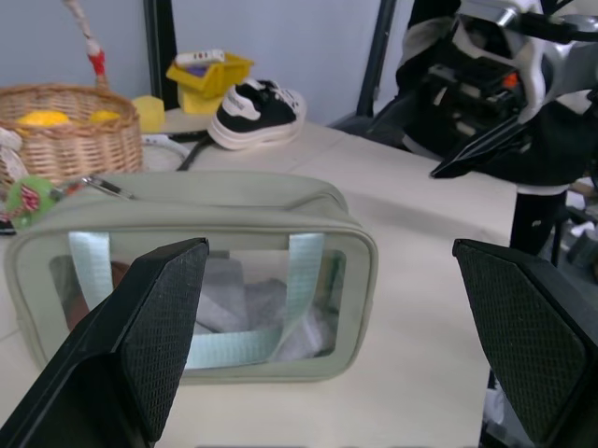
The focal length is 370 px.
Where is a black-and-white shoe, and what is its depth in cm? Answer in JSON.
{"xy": [253, 111], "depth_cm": 65.9}
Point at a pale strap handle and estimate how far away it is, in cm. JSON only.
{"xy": [305, 280], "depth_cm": 25.8}
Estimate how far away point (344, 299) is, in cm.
28.5
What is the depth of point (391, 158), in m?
0.786
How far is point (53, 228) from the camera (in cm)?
22.8
